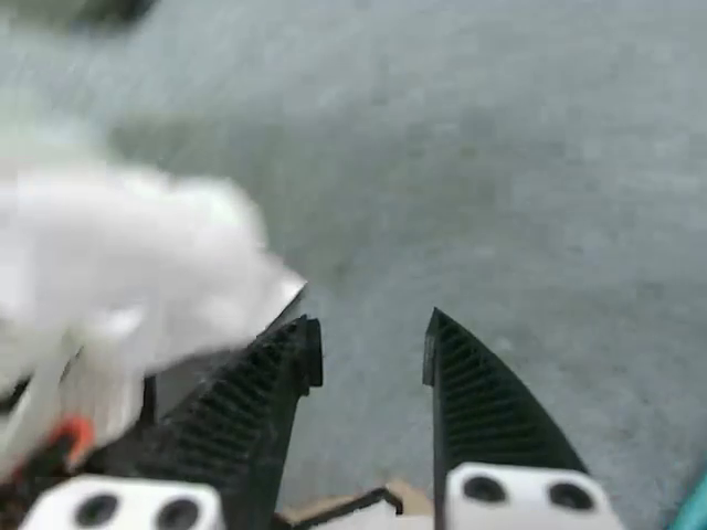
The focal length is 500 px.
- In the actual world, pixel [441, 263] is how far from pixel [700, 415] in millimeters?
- Roughly 157 millimeters in a straight line.
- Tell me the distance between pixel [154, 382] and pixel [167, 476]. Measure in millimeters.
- The distance is about 219 millimeters.
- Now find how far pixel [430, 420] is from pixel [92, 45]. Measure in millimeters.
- Somewhere around 296 millimeters.
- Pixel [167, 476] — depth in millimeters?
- Close to 79 millimeters.
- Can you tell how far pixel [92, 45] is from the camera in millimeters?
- The depth is 301 millimeters.
